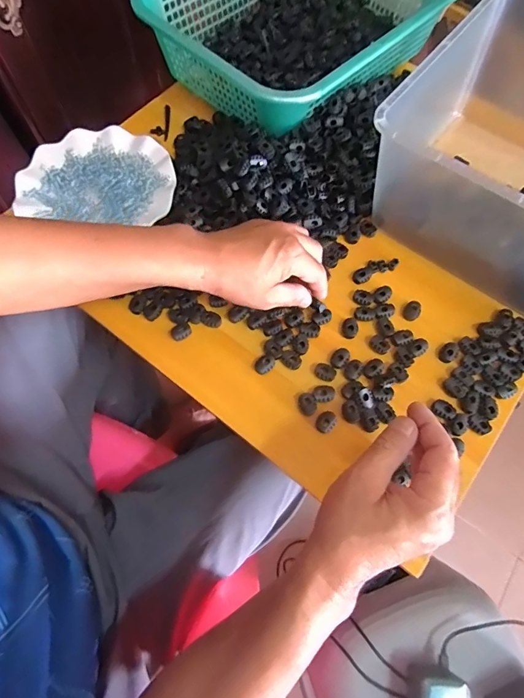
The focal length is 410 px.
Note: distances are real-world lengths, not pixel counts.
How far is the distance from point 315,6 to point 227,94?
25.7 centimetres

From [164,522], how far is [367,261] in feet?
1.219

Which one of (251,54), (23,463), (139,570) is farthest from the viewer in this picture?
(251,54)

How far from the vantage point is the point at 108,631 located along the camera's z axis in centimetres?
39.9

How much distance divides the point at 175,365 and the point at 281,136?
30.8 centimetres

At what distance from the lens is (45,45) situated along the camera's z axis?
0.632 metres

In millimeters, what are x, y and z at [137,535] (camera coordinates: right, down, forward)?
(-135, 203, 446)

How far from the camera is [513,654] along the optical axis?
0.492 metres

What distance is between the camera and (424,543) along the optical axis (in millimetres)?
266

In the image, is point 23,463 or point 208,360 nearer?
point 208,360

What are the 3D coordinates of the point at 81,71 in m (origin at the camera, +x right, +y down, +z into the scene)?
(-0.299, -0.461, 0.682)

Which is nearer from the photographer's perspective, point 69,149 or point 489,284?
point 489,284

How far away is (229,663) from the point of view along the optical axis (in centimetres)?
27.6

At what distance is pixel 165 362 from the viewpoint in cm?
43.3

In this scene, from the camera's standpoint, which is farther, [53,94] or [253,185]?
[53,94]

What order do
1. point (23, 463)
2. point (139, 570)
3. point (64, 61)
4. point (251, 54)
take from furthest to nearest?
point (64, 61) → point (251, 54) → point (23, 463) → point (139, 570)

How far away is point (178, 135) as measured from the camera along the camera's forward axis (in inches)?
21.67

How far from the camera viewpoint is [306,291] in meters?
0.414

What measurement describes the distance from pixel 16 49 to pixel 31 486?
62.5 cm

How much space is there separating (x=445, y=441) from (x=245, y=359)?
21.4 centimetres

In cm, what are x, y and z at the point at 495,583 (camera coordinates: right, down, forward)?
(45.6, 45.9, 80.2)

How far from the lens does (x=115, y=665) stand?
0.388 metres

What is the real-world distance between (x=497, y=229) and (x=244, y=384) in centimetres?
32.6
